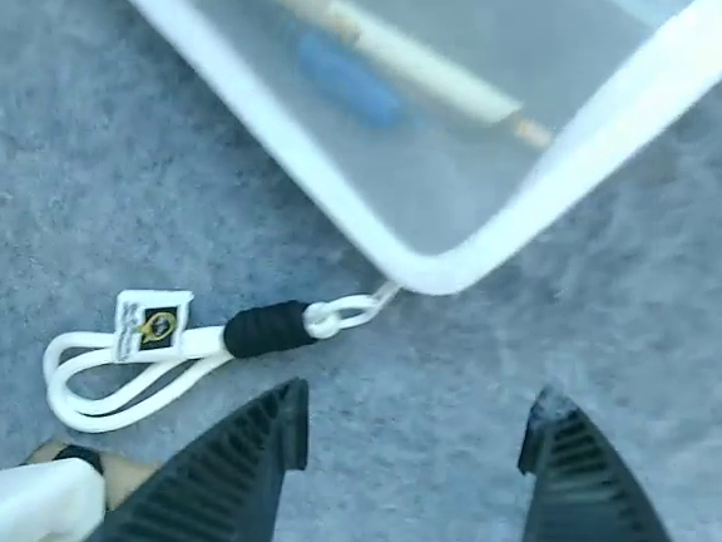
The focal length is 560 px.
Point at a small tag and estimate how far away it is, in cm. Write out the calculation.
Position in the image: (149, 315)
Opposite edges: (116, 326), (185, 328)
Size in the image = sqrt((185 - 116)**2 + (328 - 326)**2) = 69 px
Actual size ~ 2.5 cm
Distance = focal length * actual size / size in the image = 560 * 2.5 / 69 = 20.3 cm
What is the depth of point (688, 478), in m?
0.185
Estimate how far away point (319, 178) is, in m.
0.186
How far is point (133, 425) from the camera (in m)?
0.230
